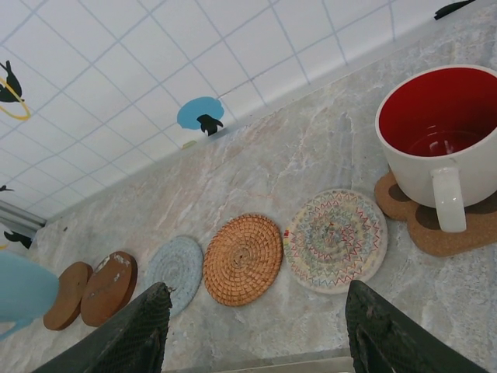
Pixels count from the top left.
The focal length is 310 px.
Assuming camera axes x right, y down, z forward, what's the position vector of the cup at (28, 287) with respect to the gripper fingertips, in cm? (-28.5, 9.2, 28.6)
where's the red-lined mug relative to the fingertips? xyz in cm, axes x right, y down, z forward (16.3, -9.0, 17.4)
